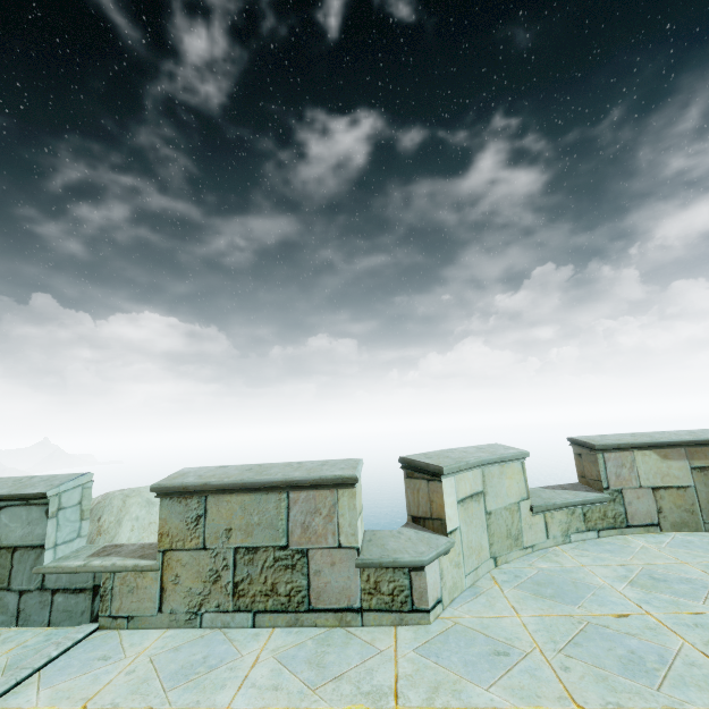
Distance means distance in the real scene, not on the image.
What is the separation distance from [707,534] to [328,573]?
6.01 meters

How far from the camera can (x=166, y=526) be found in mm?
4057

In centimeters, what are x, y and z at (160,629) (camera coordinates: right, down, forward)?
(-205, 292, 386)

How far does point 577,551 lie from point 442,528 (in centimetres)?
253

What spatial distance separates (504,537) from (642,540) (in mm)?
2360

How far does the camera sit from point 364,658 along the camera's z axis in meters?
3.14

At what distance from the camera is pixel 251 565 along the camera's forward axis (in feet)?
12.7

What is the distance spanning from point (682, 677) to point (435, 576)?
195cm

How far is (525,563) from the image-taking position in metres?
4.94

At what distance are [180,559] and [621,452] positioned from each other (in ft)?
22.0

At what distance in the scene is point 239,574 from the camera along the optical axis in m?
3.87

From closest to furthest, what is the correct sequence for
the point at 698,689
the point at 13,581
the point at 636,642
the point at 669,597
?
1. the point at 698,689
2. the point at 636,642
3. the point at 669,597
4. the point at 13,581

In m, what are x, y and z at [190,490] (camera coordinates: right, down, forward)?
(-1.82, 1.53, 4.05)

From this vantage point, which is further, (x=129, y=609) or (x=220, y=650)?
(x=129, y=609)

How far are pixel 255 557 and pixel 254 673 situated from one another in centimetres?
100

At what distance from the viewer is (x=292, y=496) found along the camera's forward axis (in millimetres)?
3959

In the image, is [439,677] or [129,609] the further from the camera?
[129,609]

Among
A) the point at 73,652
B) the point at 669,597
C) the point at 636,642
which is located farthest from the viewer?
the point at 669,597

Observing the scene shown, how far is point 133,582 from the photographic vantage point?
3983mm

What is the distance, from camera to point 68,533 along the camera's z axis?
14.7 feet

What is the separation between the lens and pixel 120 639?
3710 mm

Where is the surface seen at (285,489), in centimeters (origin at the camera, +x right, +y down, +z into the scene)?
(-75, 150, 398)

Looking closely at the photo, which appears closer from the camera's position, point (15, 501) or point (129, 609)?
point (129, 609)
